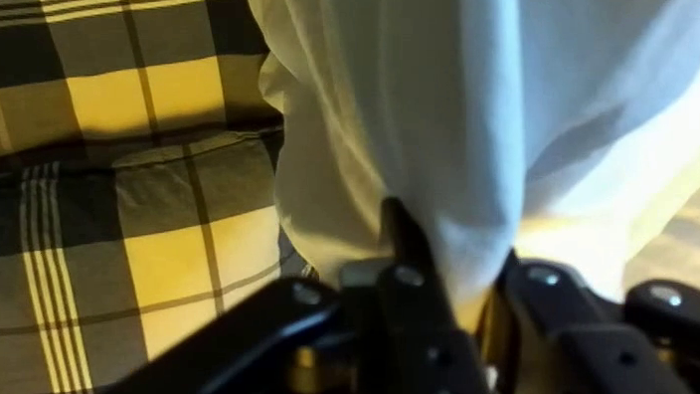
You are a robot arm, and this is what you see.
**Question:** Distance of the surface at (390, 235) from camera < 30 centimeters?
**Answer:** yep

**Question:** What's the 3D distance the surface at (114, 85) to the white cloth located at (390, 10) in cm? Reply in plain English.
**Answer:** Approximately 66.1 centimeters.

**Question:** Who's closer to the camera, the white cloth located at (390, 10) or the surface at (178, 19)? Reply in plain English.
**Answer:** Going with the white cloth located at (390, 10).

**Question:** Report the depth value at the surface at (577, 393). Measure in cm. Reply in plain English.
**Answer:** About 9.9 centimeters from the camera.

